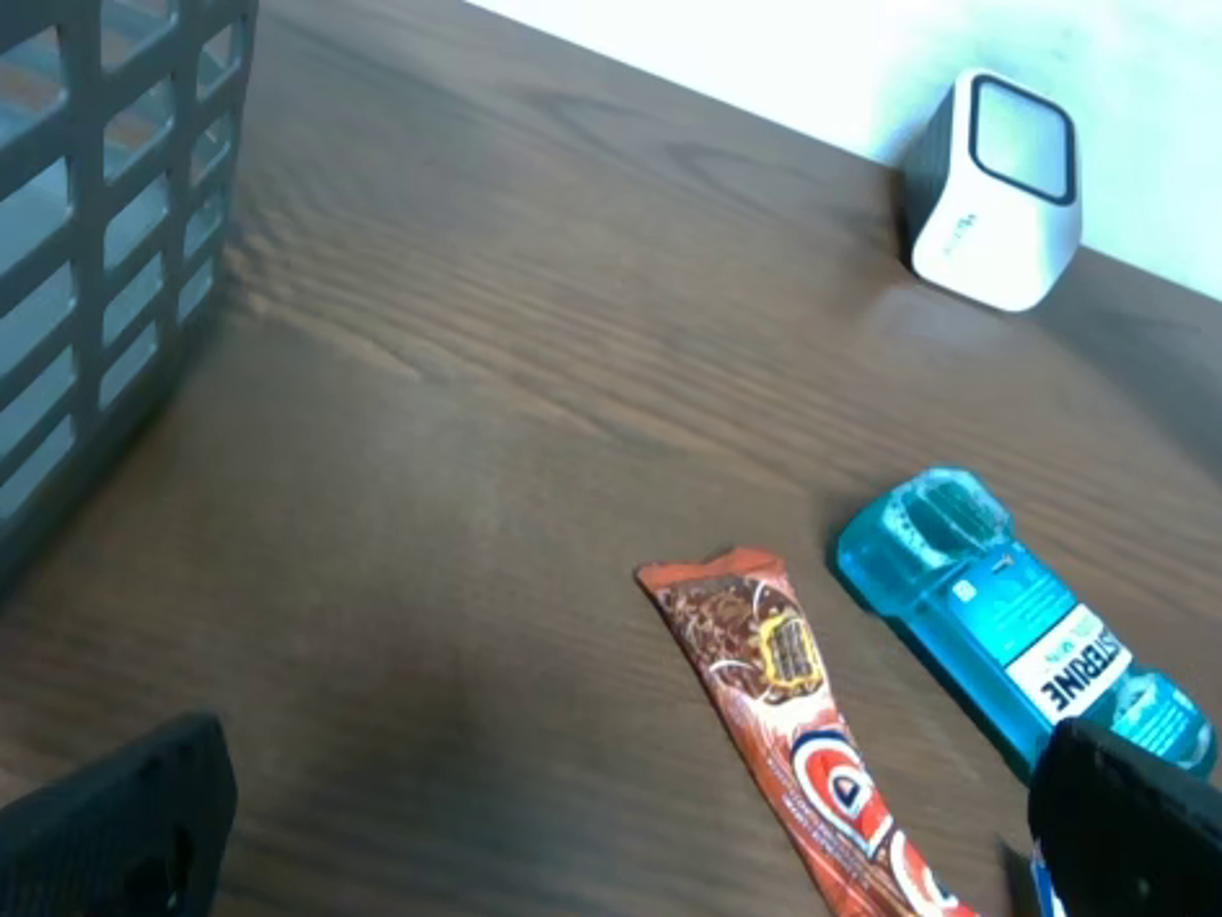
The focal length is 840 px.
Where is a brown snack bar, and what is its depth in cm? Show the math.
Position in the image: (728, 604)
Opposite edges: (756, 782), (848, 728)
Apparent size = sqrt((848 - 756)**2 + (782 - 728)**2) = 107 px
True size ~ 3.2 cm
Distance from the camera = focal length * true size / apparent size = 840 * 3.2 / 107 = 25.1 cm
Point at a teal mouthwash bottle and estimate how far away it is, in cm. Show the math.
Position in the image: (992, 620)
Opposite edges: (971, 704), (1079, 600)
Apparent size = sqrt((1079 - 971)**2 + (704 - 600)**2) = 150 px
True size ~ 5.4 cm
Distance from the camera = focal length * true size / apparent size = 840 * 5.4 / 150 = 30.2 cm
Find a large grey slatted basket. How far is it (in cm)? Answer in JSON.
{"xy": [14, 125], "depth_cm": 13.2}
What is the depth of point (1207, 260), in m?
0.631
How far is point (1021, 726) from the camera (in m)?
0.275
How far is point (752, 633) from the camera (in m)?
0.262
